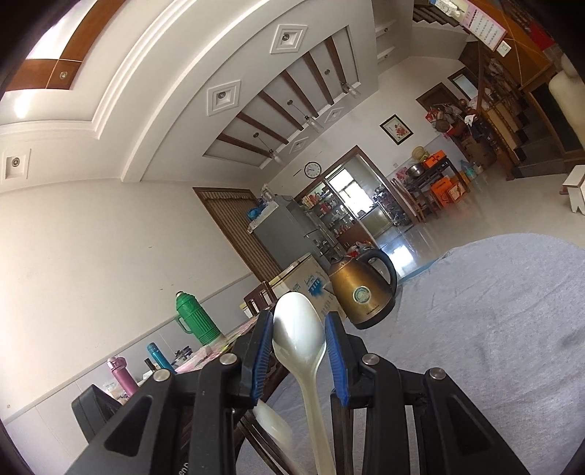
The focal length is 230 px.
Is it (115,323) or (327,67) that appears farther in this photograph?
(327,67)

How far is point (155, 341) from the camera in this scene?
1.288 metres

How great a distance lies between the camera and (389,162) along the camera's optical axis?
400.6 cm

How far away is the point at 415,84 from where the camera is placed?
3265 millimetres

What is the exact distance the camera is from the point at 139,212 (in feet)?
5.961

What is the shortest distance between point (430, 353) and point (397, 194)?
4.438m

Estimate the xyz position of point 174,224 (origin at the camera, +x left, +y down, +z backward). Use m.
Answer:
(1.311, -0.356, -2.158)

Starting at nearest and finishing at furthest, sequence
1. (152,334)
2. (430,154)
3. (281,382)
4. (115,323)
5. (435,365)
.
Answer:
(435,365) < (281,382) < (115,323) < (152,334) < (430,154)

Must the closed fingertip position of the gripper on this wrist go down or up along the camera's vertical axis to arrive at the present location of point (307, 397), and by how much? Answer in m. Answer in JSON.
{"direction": "down", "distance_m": 0.036}

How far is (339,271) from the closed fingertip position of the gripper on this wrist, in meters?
0.529

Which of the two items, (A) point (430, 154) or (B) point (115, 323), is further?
(A) point (430, 154)

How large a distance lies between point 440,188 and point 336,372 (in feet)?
13.974

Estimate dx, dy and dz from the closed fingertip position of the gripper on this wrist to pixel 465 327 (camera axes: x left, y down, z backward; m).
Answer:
(-0.306, 0.090, -0.180)

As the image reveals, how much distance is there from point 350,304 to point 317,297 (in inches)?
63.03

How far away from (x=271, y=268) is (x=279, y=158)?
1.671 m

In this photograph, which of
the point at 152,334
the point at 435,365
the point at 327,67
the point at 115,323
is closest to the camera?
the point at 435,365

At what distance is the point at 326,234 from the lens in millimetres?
3919

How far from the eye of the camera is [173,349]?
4.459ft

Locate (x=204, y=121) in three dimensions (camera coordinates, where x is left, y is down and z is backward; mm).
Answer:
(1029, -1533, -2026)

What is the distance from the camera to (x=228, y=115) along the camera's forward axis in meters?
2.184

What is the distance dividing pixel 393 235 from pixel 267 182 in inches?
114.09

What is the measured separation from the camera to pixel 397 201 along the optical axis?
4.189 metres

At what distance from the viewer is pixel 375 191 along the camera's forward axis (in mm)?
4481

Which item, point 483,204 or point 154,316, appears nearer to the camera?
point 154,316

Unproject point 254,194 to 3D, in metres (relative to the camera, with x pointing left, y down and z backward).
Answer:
(0.843, -1.260, -4.332)

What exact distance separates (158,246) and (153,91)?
1466mm

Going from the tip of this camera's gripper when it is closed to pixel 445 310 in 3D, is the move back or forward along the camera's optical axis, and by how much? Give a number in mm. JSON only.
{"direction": "forward", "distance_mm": 272}
